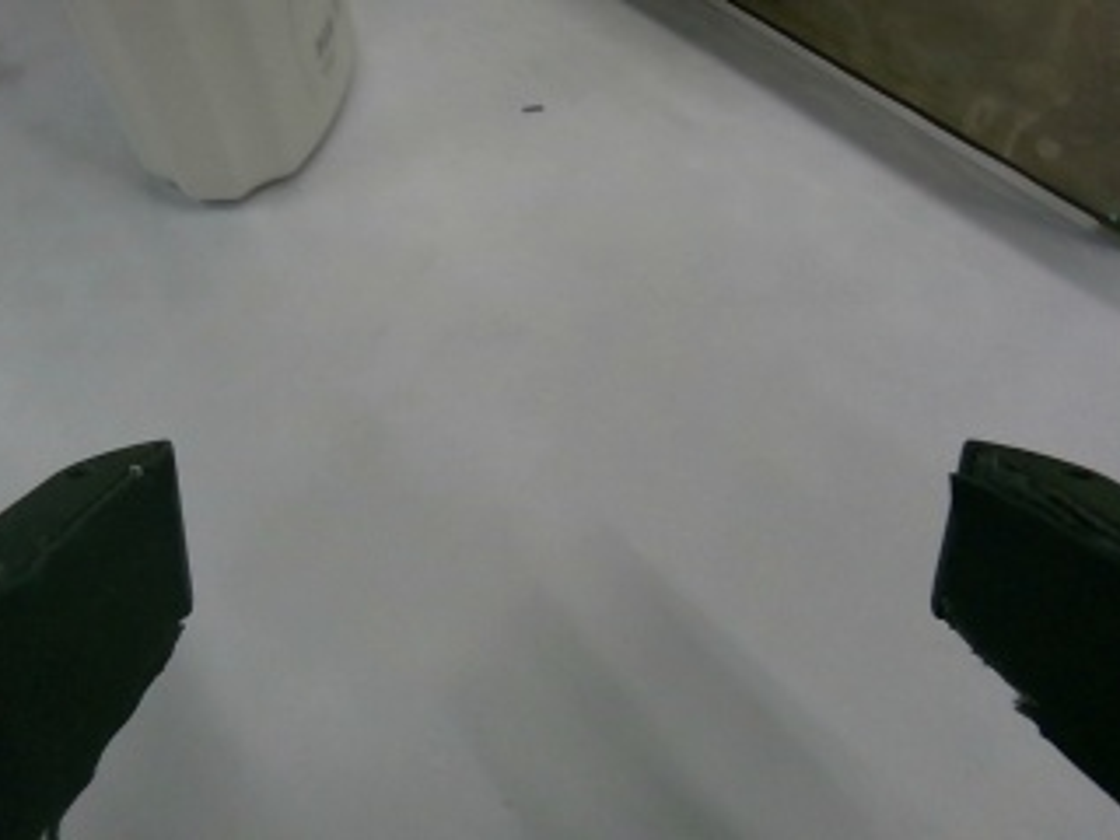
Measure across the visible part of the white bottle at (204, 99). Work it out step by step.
Actual span ≈ 5.5 cm
Edge pixels: (113, 99), (341, 99)
Apparent span = 341 - 113 = 228 px
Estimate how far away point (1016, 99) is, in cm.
17.8
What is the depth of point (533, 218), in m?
0.189
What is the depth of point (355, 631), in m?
0.139
